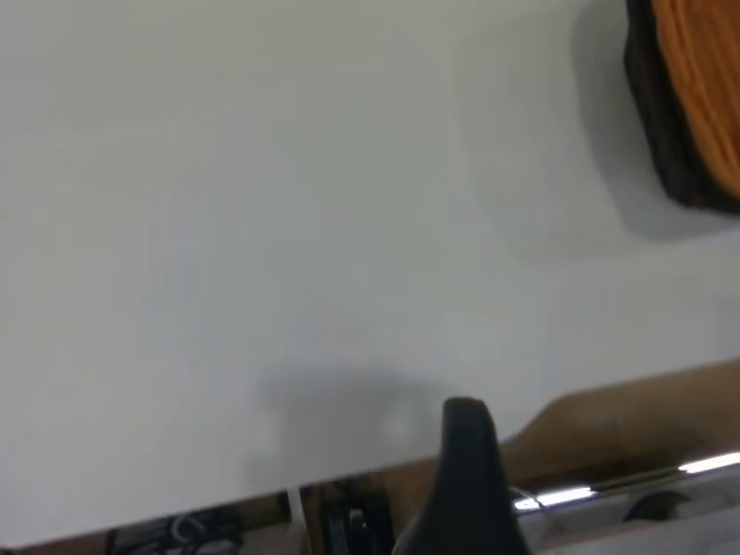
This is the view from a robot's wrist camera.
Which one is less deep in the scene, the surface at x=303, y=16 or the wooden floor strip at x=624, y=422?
The surface at x=303, y=16
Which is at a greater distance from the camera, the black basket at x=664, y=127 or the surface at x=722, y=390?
The surface at x=722, y=390
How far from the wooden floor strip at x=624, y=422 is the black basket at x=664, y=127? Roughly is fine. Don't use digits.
One thousand eighty-nine millimetres
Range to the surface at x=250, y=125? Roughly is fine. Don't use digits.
Five hundred sixty-four millimetres
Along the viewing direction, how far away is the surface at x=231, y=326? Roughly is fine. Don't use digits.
Five hundred forty-eight millimetres
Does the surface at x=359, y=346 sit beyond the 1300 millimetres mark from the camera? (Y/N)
N
